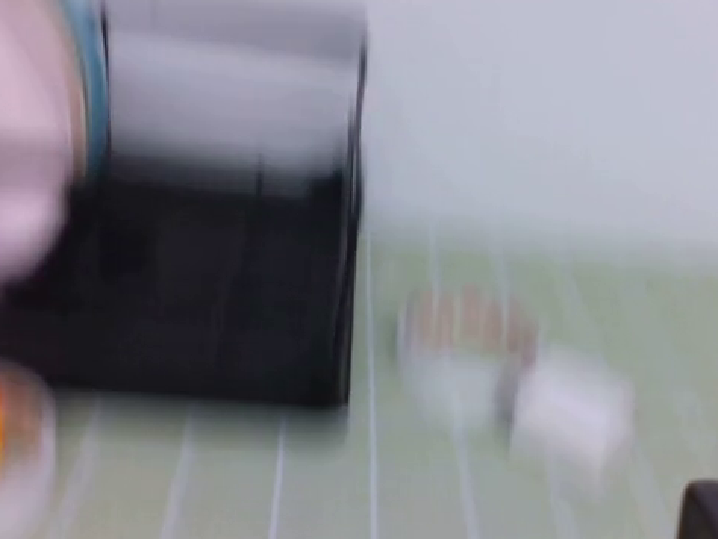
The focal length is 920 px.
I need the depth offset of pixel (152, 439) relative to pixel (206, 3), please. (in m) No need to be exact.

-0.18

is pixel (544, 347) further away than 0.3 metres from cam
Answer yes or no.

yes

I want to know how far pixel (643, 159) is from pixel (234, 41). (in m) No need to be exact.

0.32

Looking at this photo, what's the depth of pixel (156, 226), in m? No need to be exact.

0.65

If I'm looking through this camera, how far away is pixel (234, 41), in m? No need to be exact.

0.68

